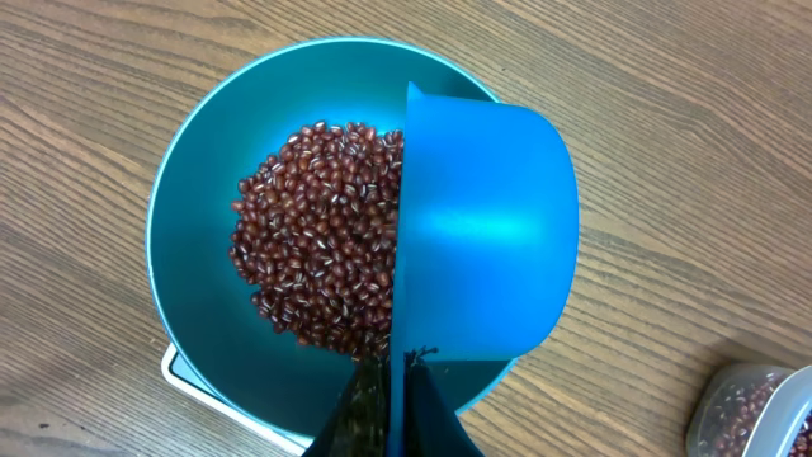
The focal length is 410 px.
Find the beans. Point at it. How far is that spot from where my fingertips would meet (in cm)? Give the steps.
Where the fingertips would meet: pixel (401, 377), depth: about 9.5 cm
Beans: pixel (317, 241), depth: about 20.6 cm
Forward = object depth - fingertip depth = 20.6 - 9.5 = 11.1 cm
Right of the fingertips: about -4.2 cm
Down from the fingertips: about -2.7 cm
Straight-line distance = sqrt(forward^2 + right^2 + down^2) = sqrt(11.1^2 + (-4.2)^2 + (-2.7)^2) = 12.2 cm
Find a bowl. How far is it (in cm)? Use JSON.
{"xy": [203, 279], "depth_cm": 18.6}
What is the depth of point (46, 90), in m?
0.259
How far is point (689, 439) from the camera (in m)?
0.266
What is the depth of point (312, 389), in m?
0.187
